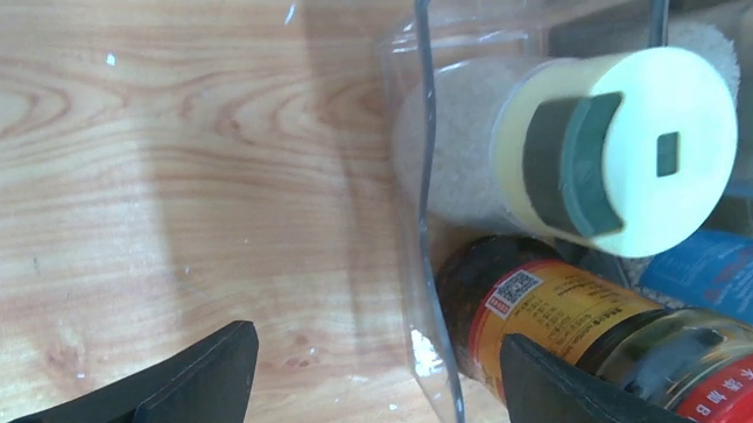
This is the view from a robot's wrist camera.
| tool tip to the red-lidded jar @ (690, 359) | 0.080 meters |
